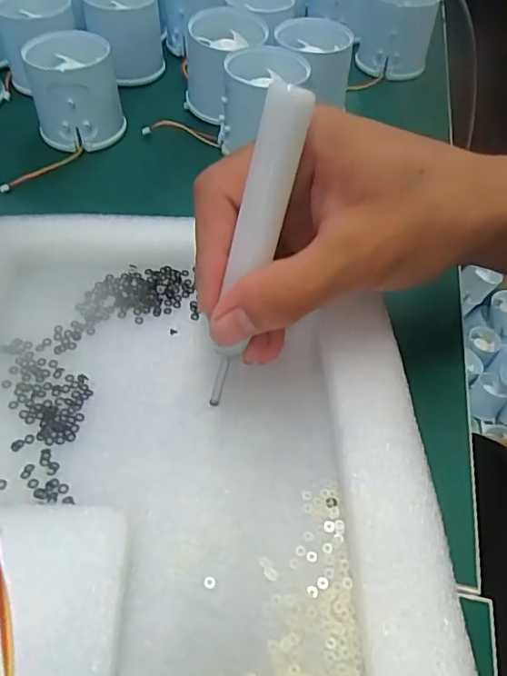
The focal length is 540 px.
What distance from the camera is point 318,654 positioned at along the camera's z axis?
162 mm

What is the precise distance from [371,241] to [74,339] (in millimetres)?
133

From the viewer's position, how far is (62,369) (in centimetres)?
22.3

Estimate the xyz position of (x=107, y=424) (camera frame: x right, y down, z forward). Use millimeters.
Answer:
(-57, 34, 208)

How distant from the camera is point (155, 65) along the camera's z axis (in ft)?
1.33

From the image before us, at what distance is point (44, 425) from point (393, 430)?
0.13 metres

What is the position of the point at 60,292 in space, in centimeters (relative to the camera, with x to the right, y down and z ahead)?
(-8.9, -2.1, 24.6)

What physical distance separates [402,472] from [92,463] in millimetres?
111

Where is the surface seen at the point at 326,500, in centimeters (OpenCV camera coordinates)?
(2.6, 5.8, 19.1)

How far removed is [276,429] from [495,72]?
76.6 cm

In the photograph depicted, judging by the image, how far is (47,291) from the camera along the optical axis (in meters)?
0.24

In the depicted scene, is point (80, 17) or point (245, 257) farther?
point (80, 17)

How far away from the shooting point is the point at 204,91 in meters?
0.35

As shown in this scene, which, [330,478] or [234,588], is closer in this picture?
[234,588]

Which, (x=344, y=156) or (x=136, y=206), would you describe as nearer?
(x=344, y=156)

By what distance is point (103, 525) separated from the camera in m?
0.17

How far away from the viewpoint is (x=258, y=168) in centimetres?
18.2

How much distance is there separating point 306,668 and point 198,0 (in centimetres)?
42.0

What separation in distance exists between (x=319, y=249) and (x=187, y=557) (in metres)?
0.11

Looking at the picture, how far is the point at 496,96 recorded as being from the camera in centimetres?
80.1

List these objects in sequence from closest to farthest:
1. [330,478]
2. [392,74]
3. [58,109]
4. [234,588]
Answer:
[234,588]
[330,478]
[58,109]
[392,74]

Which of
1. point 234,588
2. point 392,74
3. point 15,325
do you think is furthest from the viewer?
point 392,74

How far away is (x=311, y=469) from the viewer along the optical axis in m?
0.20
